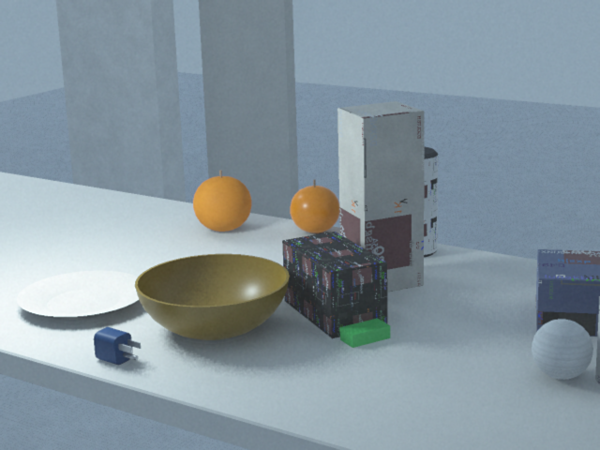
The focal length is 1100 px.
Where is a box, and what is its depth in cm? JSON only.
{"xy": [384, 186], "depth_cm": 124.4}
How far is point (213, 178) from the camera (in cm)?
151.5
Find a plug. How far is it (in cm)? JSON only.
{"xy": [114, 346], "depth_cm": 110.1}
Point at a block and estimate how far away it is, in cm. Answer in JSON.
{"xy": [365, 333], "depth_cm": 113.7}
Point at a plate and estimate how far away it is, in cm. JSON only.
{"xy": [80, 294], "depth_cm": 129.5}
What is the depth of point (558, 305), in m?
1.140
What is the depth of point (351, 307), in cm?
115.7
